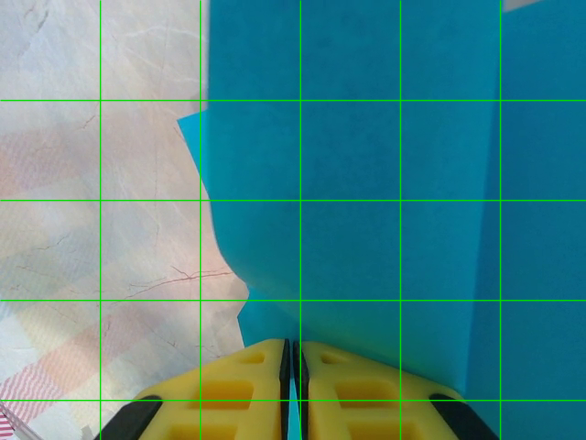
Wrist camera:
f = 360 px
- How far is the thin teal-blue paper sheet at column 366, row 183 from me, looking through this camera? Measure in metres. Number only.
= 0.065
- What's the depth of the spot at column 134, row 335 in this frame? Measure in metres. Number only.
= 0.148
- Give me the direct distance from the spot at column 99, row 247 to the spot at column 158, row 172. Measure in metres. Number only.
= 0.057
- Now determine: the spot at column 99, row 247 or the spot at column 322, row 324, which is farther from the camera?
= spot at column 99, row 247
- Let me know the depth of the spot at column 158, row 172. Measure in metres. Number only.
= 0.095
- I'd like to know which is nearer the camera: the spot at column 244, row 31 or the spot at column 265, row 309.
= spot at column 244, row 31
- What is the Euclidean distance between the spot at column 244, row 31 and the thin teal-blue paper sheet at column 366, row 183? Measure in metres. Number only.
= 0.035
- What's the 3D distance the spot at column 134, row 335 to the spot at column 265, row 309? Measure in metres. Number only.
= 0.084
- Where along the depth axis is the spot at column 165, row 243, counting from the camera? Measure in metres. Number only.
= 0.107
